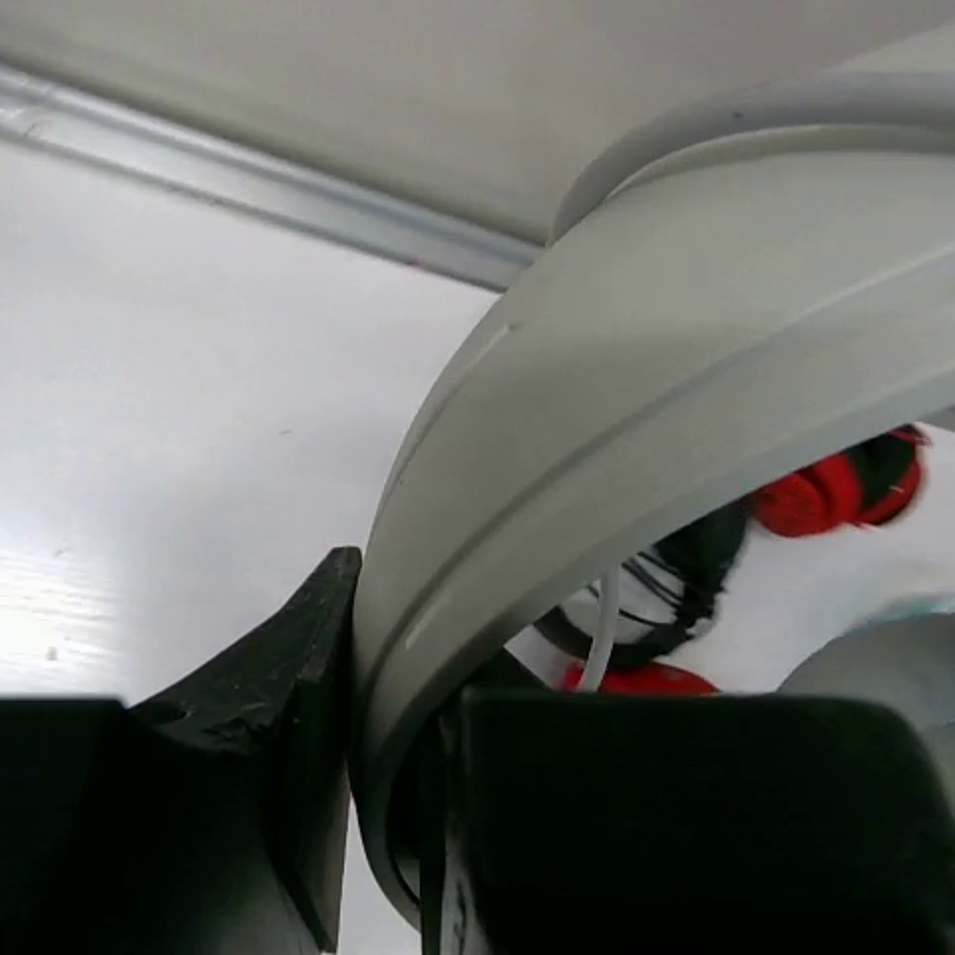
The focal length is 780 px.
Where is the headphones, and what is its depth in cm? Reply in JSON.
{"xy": [862, 486], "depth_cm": 53.8}
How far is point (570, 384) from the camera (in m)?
0.08
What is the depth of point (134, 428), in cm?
46.8
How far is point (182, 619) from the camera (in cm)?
46.1
